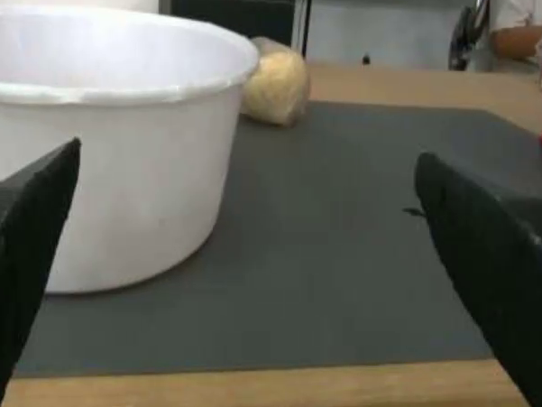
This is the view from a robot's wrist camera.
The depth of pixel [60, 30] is 34 cm.
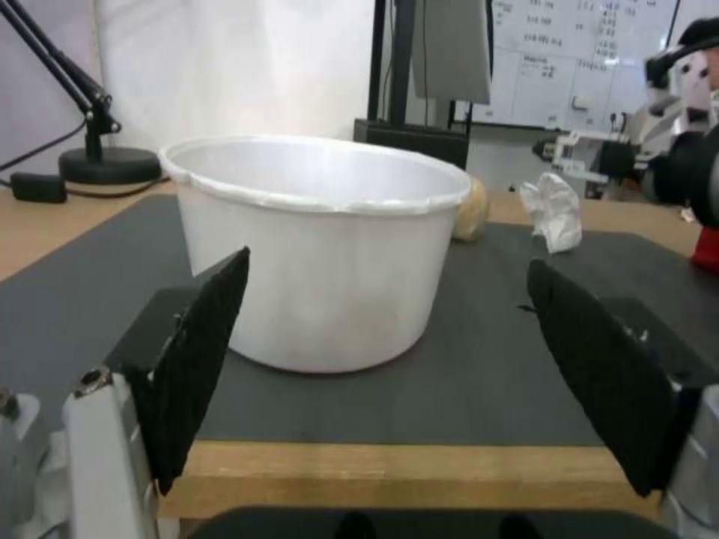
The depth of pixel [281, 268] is 19 cm.
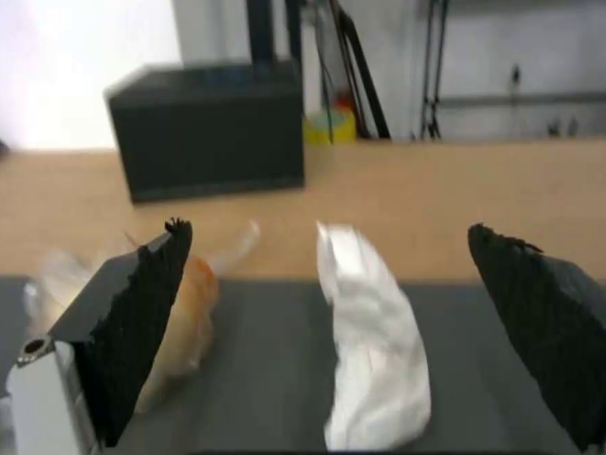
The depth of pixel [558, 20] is 225 cm.
